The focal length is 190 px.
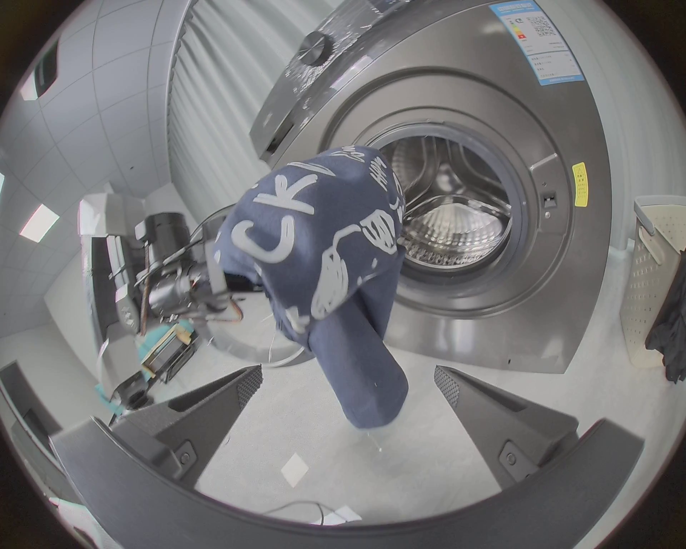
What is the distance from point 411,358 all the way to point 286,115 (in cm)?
75.5

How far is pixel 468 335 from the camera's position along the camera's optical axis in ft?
1.241

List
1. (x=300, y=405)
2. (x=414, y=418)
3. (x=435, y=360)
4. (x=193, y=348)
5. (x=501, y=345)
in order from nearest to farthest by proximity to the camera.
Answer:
(x=501, y=345)
(x=414, y=418)
(x=435, y=360)
(x=300, y=405)
(x=193, y=348)

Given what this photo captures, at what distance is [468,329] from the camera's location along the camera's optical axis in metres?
0.367

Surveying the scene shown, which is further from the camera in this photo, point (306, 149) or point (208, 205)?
point (208, 205)

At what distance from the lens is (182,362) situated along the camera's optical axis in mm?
1826

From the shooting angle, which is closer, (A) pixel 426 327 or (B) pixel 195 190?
(A) pixel 426 327

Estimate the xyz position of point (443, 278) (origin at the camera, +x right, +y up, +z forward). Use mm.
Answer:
(221, -10, 378)

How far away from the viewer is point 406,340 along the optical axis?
562 mm

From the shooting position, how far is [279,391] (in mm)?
767

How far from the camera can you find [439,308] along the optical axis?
39.4cm

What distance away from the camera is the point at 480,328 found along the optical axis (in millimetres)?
343

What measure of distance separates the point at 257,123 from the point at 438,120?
386mm

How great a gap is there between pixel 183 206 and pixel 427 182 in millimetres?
4595

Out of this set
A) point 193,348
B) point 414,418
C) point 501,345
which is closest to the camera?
point 501,345

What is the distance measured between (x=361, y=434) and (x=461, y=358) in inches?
14.73

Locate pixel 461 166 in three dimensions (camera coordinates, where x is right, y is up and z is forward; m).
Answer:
(0.314, 0.286, 0.397)

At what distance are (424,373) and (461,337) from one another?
0.207 meters

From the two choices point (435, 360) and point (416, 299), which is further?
point (435, 360)

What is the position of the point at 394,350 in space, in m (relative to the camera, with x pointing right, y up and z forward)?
(0.193, -0.287, 0.653)

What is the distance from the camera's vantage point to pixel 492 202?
411 millimetres

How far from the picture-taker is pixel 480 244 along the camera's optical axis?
485 millimetres

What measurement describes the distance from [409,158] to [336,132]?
0.309m
